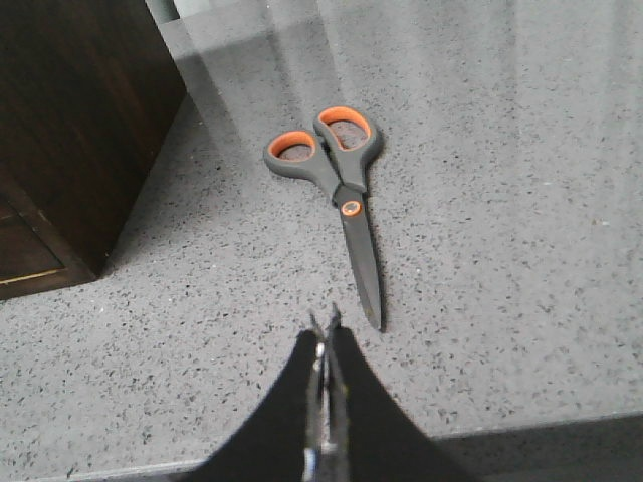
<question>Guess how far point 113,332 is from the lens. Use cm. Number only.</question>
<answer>26.3</answer>
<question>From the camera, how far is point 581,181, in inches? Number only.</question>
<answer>10.1</answer>
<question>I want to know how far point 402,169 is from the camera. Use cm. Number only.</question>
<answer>30.4</answer>
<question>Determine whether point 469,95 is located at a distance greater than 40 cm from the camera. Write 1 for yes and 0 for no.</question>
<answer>0</answer>
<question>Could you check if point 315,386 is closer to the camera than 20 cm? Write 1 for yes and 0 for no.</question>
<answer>1</answer>
